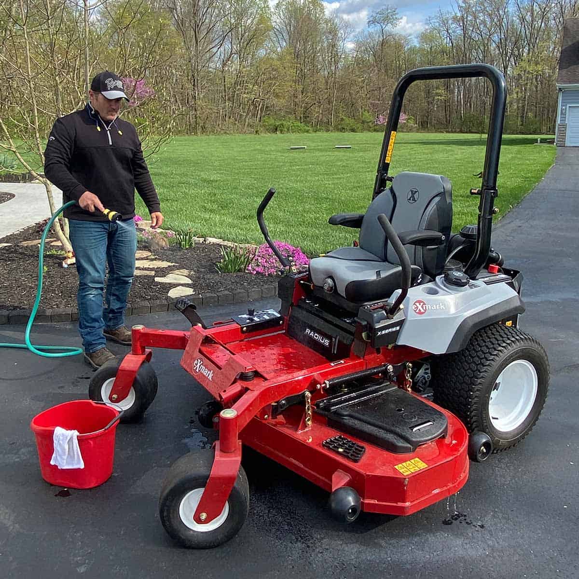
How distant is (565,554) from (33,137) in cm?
646

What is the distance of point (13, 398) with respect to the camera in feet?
12.5

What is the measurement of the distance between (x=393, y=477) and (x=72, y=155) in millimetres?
2815

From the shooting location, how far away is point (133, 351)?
3473 millimetres

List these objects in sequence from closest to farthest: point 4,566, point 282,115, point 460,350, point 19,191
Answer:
point 4,566, point 460,350, point 19,191, point 282,115

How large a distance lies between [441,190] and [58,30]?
4785mm

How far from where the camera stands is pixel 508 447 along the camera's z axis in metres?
3.27

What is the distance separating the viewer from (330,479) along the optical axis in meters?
2.58

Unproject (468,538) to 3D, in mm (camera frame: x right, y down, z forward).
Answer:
(754, 1052, 2609)

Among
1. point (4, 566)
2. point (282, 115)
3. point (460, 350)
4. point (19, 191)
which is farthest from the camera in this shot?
point (282, 115)

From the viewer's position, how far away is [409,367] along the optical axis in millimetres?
3203

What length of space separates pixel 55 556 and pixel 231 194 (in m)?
10.5

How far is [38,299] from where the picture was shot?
416 centimetres

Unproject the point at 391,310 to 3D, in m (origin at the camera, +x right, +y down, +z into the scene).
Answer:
(0.50, 0.10, 3.02)

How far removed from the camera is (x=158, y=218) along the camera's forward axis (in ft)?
14.4

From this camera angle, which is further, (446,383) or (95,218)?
(95,218)

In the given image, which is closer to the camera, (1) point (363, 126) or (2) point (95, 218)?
(2) point (95, 218)

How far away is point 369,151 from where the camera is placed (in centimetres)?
2373

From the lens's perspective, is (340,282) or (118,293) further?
(118,293)

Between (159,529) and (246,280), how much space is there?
12.1 feet

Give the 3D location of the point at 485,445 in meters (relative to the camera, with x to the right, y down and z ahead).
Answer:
(0.93, 0.74, 2.92)

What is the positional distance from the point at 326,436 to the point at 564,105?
96.5ft

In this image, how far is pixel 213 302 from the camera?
18.8 feet
